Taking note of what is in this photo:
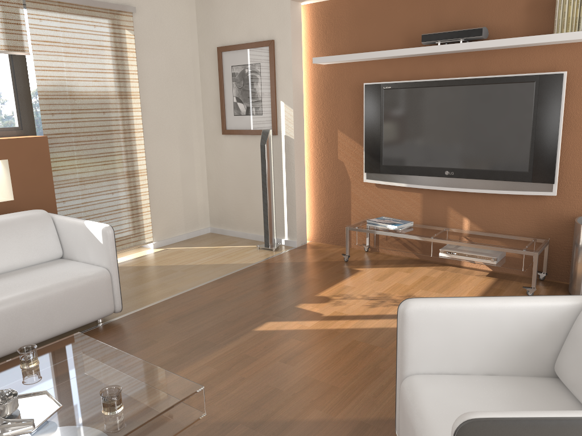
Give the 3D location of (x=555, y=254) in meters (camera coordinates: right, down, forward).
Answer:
(2.02, 0.28, 3.85)

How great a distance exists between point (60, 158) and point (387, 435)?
3463mm

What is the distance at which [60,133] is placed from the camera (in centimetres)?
422

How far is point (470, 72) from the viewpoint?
3.96 metres

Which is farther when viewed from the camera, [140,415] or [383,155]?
[383,155]

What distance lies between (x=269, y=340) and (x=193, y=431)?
2.96ft

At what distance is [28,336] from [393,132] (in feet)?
10.3

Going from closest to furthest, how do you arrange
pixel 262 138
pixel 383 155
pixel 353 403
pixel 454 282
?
pixel 353 403, pixel 454 282, pixel 383 155, pixel 262 138

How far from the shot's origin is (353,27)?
4493 millimetres

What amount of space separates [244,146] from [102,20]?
1730 mm

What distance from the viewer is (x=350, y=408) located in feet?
7.64

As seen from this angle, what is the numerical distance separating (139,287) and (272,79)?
2.28m

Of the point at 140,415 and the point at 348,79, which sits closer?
the point at 140,415

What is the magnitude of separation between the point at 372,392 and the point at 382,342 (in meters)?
0.54

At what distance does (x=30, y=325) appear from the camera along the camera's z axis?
2.88 m

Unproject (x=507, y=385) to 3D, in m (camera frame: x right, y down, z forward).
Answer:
(0.77, 0.60, 1.80)

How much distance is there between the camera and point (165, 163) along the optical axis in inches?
203

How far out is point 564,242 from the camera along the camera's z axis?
3.79m

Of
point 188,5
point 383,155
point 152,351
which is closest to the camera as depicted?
point 152,351

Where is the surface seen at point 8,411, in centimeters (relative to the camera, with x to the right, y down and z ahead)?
(-102, 70, 181)

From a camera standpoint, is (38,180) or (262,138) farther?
(262,138)

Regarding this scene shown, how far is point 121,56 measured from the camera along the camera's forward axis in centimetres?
460

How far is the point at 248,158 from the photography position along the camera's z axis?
5.21 m
